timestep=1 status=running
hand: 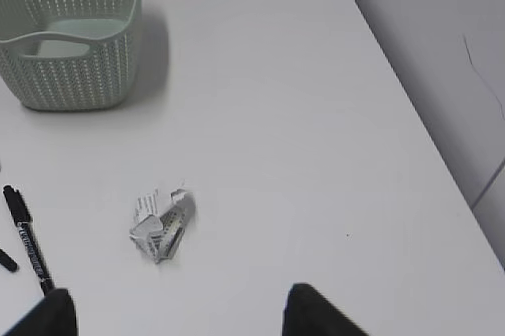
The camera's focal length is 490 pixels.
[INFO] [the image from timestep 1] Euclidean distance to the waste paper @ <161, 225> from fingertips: 27.8 centimetres.
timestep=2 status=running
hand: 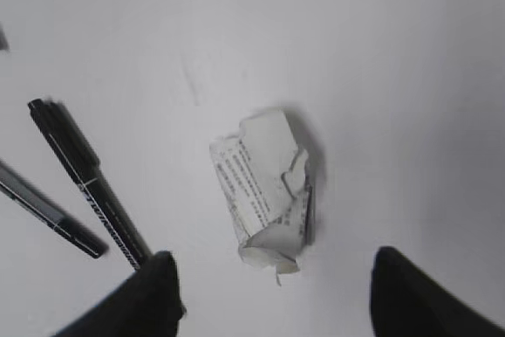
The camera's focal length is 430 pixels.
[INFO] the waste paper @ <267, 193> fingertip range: 10.3 centimetres.
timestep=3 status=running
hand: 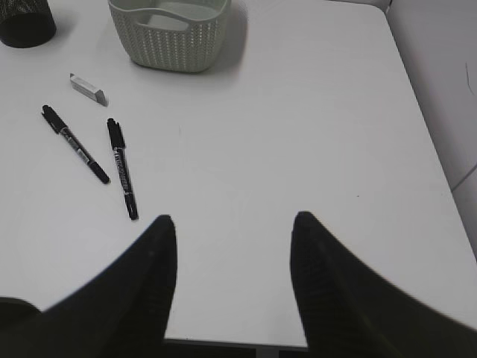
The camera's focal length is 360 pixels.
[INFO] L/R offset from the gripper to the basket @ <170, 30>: Left 7.3 centimetres.
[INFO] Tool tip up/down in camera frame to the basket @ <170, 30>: Up.
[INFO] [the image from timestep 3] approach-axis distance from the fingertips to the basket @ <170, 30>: 37.3 centimetres.
